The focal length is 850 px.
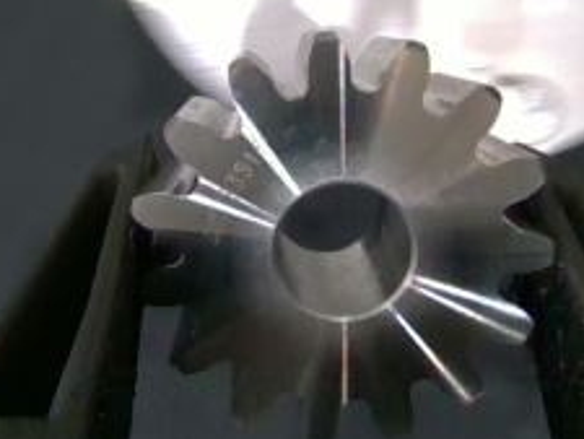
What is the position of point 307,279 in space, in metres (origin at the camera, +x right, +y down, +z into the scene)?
(0.002, 0.007, 0.102)

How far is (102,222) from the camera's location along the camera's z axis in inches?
3.90

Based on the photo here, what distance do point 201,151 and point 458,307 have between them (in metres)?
0.04

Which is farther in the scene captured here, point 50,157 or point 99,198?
point 50,157

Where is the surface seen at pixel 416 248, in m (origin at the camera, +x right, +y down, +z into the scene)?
(0.014, 0.003, 0.099)

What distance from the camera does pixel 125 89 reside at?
183 mm

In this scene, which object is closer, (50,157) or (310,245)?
(310,245)

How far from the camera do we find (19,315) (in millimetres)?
85

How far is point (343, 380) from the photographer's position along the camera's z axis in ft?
0.33

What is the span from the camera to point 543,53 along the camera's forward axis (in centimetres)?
18.1

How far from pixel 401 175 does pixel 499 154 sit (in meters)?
0.01

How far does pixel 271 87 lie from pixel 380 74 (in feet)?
0.04

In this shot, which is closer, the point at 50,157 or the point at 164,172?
the point at 164,172

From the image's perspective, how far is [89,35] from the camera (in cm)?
18.0

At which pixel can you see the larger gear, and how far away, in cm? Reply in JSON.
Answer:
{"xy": [393, 146], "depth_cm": 9.9}

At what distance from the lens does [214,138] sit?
99mm

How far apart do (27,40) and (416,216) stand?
0.375 feet

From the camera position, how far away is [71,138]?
18.4 centimetres
